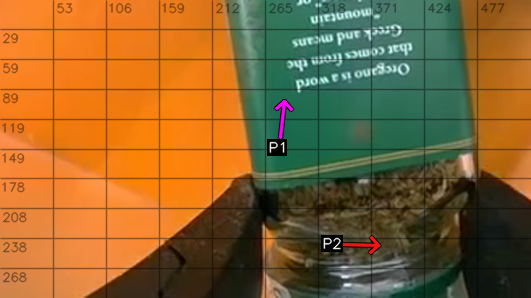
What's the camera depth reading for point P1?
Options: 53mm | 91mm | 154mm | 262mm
91mm
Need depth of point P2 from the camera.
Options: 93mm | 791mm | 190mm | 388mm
93mm
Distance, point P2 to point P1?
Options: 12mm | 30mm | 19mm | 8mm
30mm
